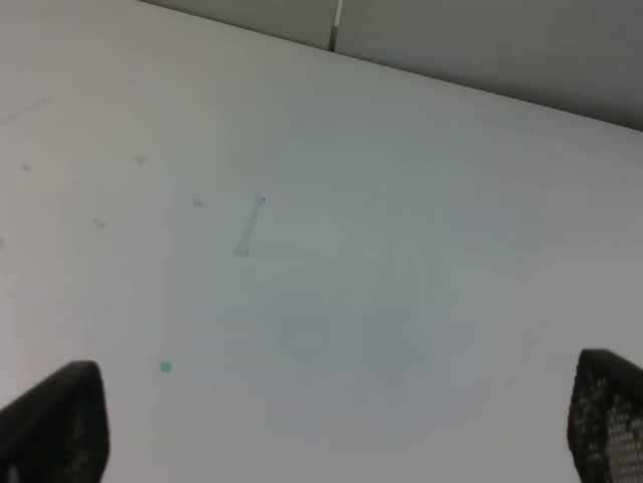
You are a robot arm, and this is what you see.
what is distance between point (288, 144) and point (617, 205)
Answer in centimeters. My estimate is 31.2 cm.
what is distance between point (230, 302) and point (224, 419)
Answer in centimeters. My estimate is 8.8 cm.
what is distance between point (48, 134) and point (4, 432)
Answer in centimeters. My estimate is 48.6 cm.
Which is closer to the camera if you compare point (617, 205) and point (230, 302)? Point (230, 302), by the look of it.
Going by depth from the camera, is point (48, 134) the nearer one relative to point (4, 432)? No
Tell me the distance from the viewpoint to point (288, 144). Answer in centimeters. About 56.6 cm.
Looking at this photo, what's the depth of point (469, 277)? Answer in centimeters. It's about 49.4 cm away.
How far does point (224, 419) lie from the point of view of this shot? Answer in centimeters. The camera is 38.8 cm from point (224, 419).
